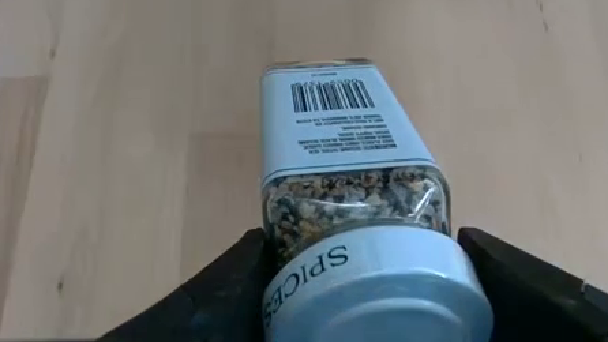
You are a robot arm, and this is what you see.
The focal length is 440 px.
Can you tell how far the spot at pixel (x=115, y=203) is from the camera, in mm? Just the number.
251

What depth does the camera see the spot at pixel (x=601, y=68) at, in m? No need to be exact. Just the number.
0.25

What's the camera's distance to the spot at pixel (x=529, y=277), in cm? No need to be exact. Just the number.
8

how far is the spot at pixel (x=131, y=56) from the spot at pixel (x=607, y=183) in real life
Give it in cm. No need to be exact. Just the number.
28

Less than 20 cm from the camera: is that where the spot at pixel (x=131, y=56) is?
Nope

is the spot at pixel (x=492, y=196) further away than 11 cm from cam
Yep

